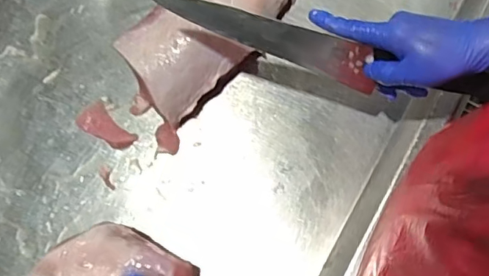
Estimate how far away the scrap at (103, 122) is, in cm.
59.4
